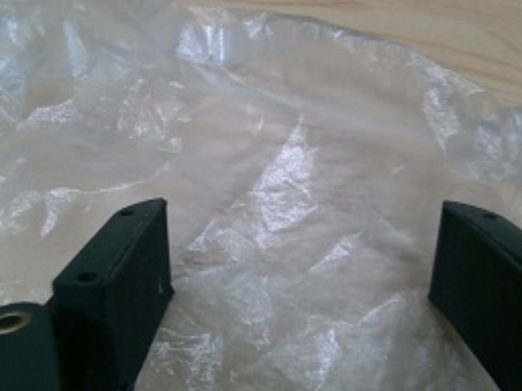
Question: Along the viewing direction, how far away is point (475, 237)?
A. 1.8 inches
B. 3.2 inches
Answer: B.

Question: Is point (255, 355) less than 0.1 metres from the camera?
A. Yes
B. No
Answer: A.

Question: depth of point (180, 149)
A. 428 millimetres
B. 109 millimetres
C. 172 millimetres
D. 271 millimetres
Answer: B.

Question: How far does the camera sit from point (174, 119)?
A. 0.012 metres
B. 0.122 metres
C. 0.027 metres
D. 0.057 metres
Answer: B.

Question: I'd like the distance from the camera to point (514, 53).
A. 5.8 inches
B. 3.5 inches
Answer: A.

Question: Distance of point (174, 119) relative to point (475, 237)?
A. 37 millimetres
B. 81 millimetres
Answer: B.

